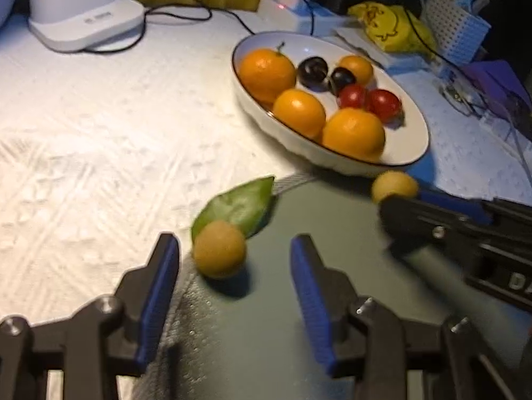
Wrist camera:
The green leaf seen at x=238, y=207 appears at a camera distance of 17.0 centimeters.
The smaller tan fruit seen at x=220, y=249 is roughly 2.3 centimeters across.
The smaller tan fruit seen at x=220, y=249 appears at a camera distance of 13.3 centimeters.
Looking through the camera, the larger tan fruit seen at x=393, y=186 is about 16.5 centimeters away.
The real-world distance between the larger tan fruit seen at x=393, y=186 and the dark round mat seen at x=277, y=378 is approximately 11.6 centimeters.
